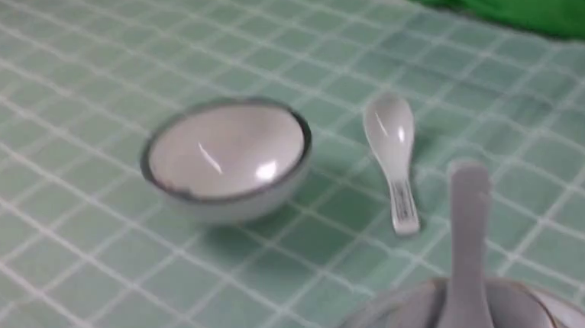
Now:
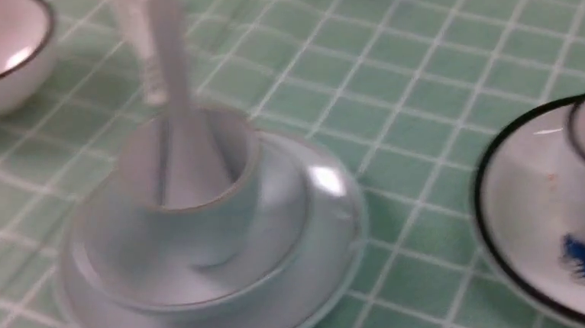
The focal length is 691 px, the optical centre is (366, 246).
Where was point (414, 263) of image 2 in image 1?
out of view
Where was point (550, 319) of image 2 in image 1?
out of view
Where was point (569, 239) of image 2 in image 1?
out of view
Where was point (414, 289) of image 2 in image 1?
out of view
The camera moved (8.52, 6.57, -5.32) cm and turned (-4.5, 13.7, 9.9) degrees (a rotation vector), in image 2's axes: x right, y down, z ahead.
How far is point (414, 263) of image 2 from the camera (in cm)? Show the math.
Match in image 1: out of view, so can't triangulate
Depth by eye ≈ 42.0 cm
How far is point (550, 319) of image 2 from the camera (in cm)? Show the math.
Match in image 1: out of view, so can't triangulate
Depth by eye ≈ 39.5 cm
